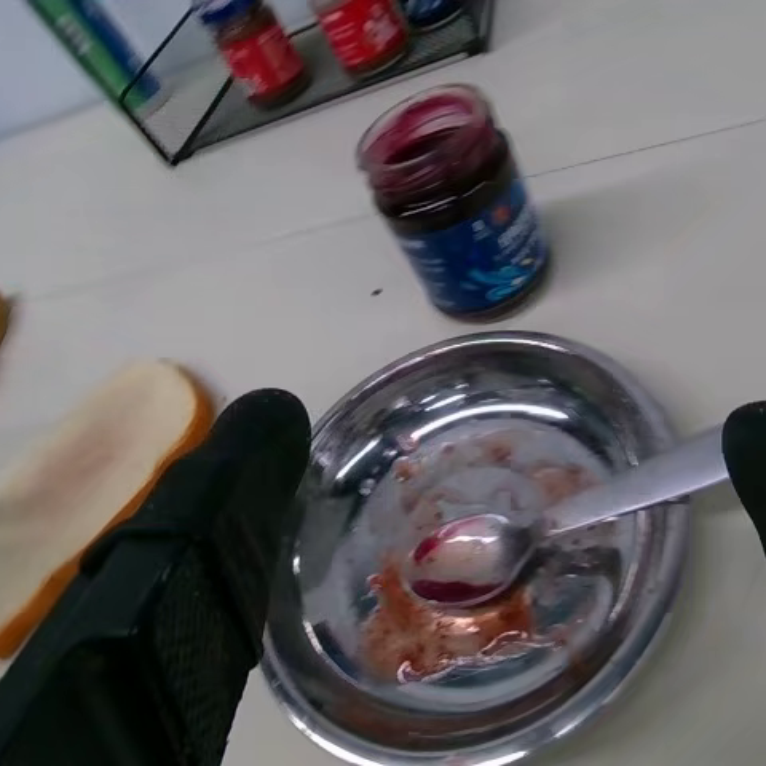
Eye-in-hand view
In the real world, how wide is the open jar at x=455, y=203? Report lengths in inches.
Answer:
Maybe 2 in.
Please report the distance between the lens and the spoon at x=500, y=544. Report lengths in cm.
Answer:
Around 21 cm.
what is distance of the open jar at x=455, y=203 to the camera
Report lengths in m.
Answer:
Its depth is about 0.23 m.
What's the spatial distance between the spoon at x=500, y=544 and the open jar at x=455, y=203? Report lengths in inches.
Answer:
I get 5 in.
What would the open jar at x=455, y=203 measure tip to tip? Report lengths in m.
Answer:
Maybe 0.09 m.
